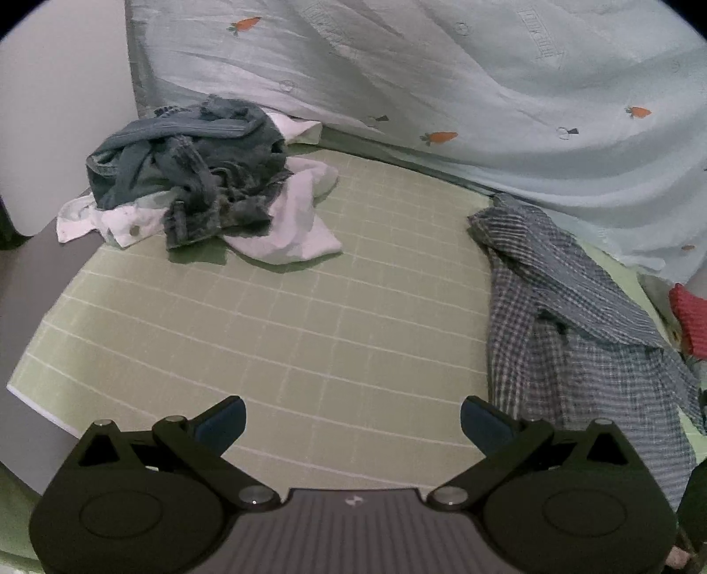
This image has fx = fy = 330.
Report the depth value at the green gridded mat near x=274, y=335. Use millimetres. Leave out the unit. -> 344
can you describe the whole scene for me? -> a black two-fingered gripper sits at the bottom of the view, over a pale green surface with light grid lines. a crumpled heap of dark and white fabric lies at the upper left, and a dark checked garment is spread out on the right. behind it all hangs a pale sheet printed with little orange carrots.
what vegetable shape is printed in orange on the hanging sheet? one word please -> carrot
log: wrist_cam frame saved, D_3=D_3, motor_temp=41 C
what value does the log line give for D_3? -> the log line gives it as D_3.
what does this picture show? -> a robot gripper is facing a pale green surface with a grid of light lines, with a pile of dark clothes on the left and a checked shirt-like garment on the right.
